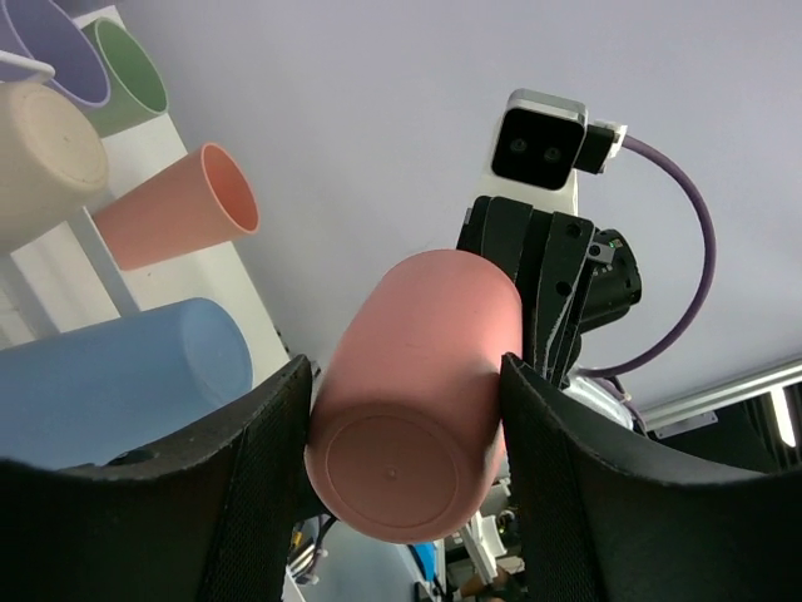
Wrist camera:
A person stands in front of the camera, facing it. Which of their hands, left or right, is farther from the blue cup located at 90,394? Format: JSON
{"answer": "left"}

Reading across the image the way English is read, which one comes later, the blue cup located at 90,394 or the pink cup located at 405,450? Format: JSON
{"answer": "the pink cup"}

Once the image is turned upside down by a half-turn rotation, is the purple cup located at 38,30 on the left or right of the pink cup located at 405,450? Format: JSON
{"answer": "right"}

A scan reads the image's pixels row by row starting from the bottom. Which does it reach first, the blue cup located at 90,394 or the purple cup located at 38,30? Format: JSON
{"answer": "the blue cup"}

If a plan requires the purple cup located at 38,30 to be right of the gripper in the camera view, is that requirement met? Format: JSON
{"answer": "no"}

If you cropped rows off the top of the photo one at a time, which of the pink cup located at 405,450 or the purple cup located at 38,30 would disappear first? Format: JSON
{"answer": "the purple cup"}

